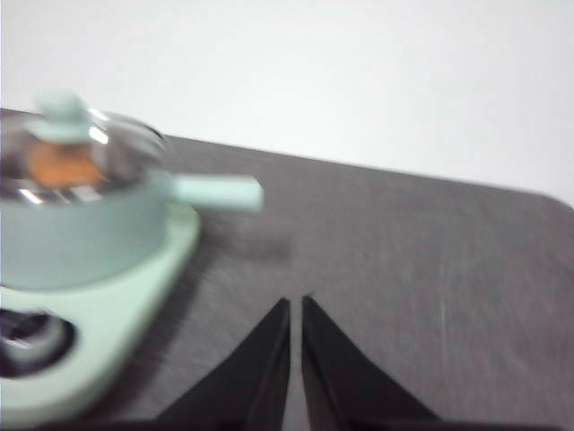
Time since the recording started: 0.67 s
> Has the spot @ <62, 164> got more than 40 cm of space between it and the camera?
nope
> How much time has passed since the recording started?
0.67 seconds have passed since the recording started.
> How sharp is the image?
Blurry and low resolution.
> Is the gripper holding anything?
No, the gripper does not appear to be holding anything.
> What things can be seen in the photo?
A pale green pot with a clear lid, an orange-brown item, a pale green base with a knob, a dark table, a white wall and dark gripper tips.
